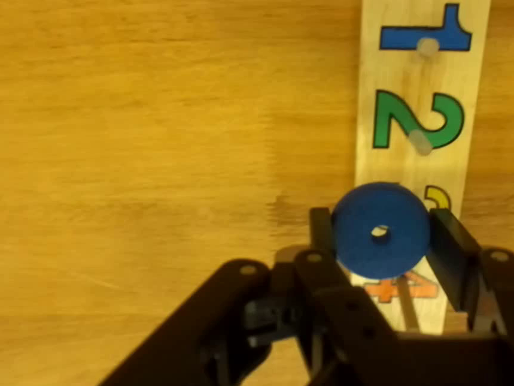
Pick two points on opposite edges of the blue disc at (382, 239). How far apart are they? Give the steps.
Actual size ≈ 3.8 cm
Endpoints: (382, 182), (382, 280)
Size in pixels = 280 − 182 = 98 px
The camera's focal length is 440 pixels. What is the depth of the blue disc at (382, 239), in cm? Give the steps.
Distance from the camera = focal length × actual size / size in pixels = 440 × 3.8 / 98 = 17.1 cm
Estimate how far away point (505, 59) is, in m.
0.205
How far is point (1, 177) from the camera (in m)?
0.240
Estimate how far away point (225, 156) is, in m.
0.230
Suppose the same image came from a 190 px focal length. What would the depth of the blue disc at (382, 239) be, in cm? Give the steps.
Distance from the camera = focal length × actual size / size in pixels = 190 × 3.8 / 98 = 7.4 cm
